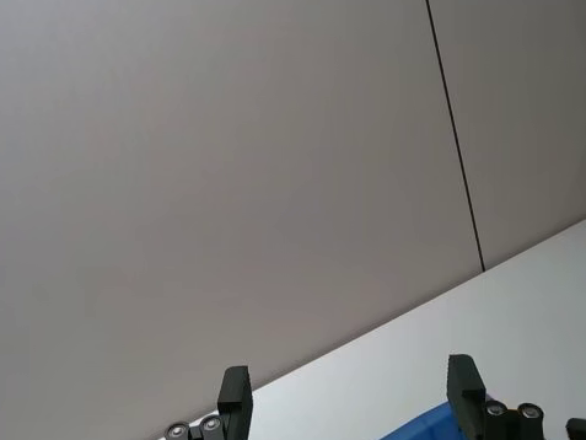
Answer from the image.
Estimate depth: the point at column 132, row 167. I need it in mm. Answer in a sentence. Measured from the camera, the point at column 132, row 167 is 508 millimetres away.
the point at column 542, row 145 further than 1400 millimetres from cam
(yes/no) No
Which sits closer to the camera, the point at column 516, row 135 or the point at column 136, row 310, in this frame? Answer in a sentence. Depth-wise, of the point at column 516, row 135 and the point at column 136, row 310, the nearer is the point at column 136, row 310.
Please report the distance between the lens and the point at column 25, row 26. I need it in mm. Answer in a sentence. The point at column 25, row 26 has a depth from the camera of 454 millimetres.
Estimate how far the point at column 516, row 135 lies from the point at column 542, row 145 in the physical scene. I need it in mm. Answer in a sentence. From the point at column 542, row 145 to the point at column 516, row 135 it is 52 millimetres.
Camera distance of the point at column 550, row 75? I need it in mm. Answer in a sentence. The point at column 550, row 75 lies at roughly 666 millimetres from the camera.
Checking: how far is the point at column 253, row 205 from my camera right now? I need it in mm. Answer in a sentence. The z-distance from the camera to the point at column 253, row 205 is 560 millimetres.
